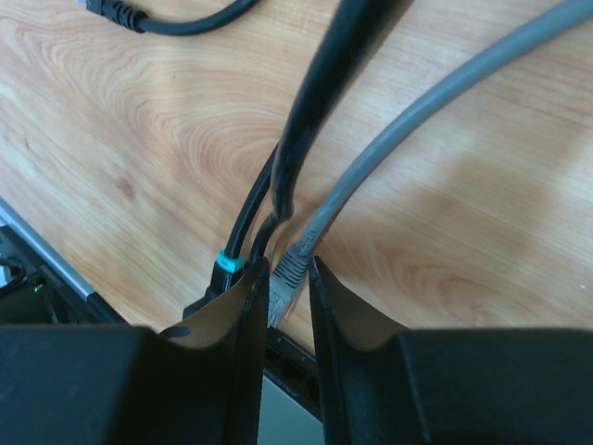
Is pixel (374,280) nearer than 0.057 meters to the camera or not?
No.

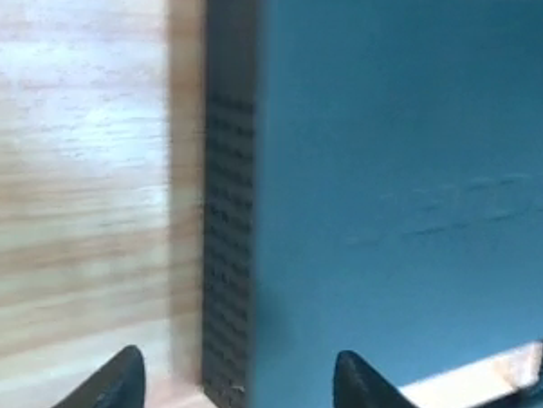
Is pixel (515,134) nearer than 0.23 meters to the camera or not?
Yes.

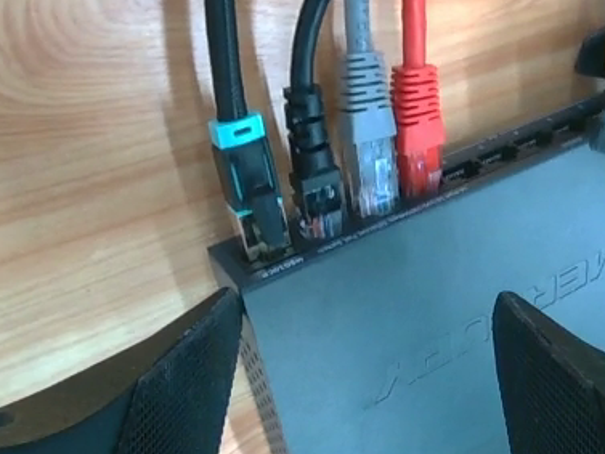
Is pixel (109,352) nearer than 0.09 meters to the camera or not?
No.

